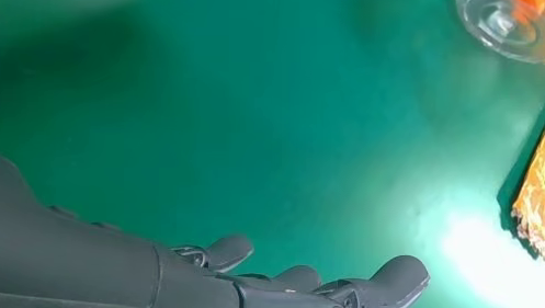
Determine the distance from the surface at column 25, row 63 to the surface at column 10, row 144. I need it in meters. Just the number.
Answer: 0.026
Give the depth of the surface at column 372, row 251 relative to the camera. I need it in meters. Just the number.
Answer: 0.283
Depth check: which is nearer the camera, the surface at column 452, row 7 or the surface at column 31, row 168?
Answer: surface at column 31, row 168
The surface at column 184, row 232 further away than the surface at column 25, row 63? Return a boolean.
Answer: True
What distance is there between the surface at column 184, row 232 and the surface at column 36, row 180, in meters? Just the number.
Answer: 0.061
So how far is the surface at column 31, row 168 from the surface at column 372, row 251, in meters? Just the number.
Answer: 0.188
